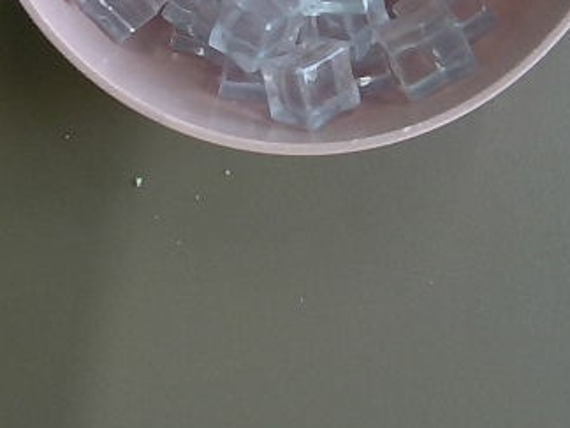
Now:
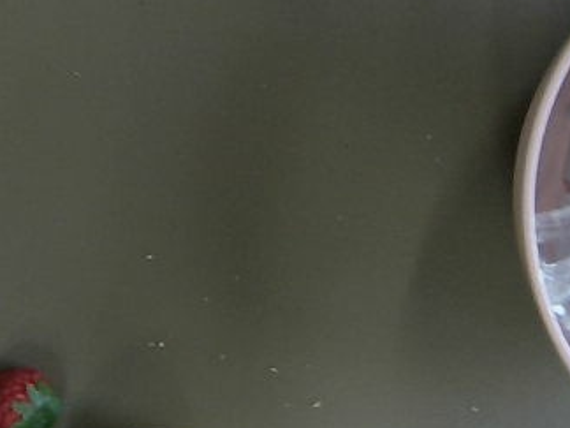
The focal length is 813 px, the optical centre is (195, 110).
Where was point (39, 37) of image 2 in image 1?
out of view
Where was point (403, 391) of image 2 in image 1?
out of view
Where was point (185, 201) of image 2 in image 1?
out of view
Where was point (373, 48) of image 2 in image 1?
out of view
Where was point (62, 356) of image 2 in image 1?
out of view
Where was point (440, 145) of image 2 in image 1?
out of view
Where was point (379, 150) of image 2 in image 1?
out of view
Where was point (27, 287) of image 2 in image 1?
out of view
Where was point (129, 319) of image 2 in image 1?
out of view
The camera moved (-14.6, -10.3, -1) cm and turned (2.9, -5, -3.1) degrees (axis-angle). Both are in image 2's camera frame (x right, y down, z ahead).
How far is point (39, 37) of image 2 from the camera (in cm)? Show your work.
In image 1: out of view, so can't triangulate
Estimated depth ~ 37.7 cm
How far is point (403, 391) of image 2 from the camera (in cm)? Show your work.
In image 1: out of view, so can't triangulate
Estimated depth ~ 35.7 cm
